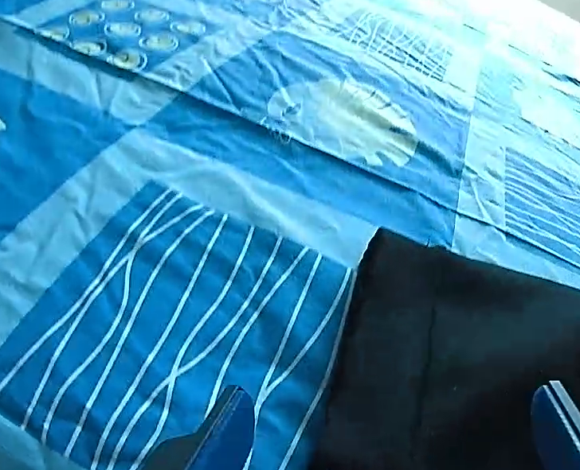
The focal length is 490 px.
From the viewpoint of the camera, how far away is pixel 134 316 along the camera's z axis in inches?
8.46

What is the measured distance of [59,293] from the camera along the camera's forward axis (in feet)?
0.688

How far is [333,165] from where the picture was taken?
0.342m

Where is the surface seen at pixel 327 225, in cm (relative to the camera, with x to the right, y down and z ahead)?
(2.2, -0.6, 29.0)

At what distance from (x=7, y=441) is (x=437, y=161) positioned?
35.3 cm

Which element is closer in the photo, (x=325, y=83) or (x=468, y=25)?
(x=325, y=83)

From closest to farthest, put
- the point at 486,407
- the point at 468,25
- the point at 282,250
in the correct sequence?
the point at 486,407 → the point at 282,250 → the point at 468,25

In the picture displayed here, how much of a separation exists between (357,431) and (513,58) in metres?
0.691

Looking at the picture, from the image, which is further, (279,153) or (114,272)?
(279,153)

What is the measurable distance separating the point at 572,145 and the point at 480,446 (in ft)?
1.501

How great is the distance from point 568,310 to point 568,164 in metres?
0.285

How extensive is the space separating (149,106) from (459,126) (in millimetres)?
283

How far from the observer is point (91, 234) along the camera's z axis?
9.42 inches

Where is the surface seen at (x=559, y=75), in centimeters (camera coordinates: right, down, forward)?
(43.8, -28.0, 70.4)

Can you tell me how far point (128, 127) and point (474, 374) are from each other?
0.258 m

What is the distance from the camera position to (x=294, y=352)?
22.3 centimetres

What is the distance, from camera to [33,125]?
0.941 feet

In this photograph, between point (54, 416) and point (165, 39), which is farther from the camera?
point (165, 39)

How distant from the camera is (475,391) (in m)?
0.200

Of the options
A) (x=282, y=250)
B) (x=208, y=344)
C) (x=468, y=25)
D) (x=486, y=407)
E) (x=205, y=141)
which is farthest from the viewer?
(x=468, y=25)

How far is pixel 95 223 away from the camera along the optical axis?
0.245 metres

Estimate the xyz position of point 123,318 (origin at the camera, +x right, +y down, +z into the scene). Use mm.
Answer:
(-76, 36, 212)

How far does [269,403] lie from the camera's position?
0.203 m
